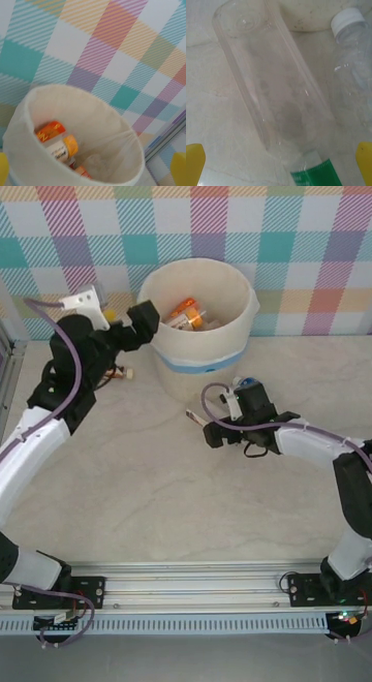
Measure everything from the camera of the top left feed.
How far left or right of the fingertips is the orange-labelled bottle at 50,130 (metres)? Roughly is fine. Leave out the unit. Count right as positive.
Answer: -0.09
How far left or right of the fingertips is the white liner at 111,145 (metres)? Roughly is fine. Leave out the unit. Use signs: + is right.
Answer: 0.06
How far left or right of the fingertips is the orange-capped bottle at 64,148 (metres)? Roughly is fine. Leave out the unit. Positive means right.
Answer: -0.05
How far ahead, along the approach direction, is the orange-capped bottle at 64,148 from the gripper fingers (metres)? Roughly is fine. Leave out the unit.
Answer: 0.20
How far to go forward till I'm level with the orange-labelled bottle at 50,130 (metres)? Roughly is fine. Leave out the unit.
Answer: 0.26
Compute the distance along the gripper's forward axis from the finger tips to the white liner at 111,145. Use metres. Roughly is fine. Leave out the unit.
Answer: 0.25
